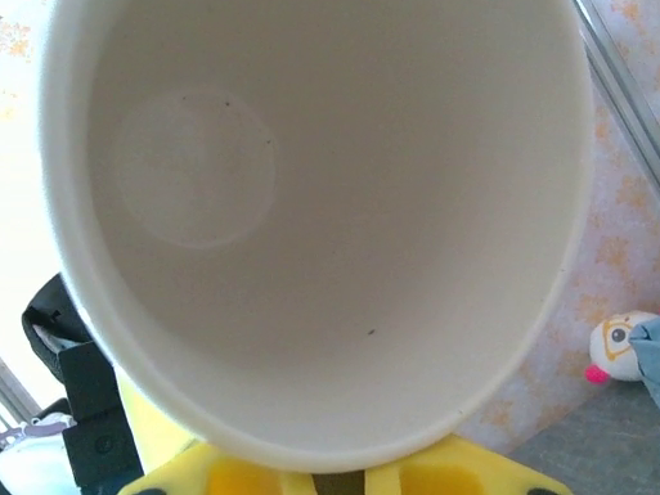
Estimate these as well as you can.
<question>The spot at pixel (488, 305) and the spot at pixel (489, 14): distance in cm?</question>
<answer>5.2</answer>
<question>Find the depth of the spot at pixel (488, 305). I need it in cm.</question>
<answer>9.1</answer>
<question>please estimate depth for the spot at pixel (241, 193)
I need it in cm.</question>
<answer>13.2</answer>
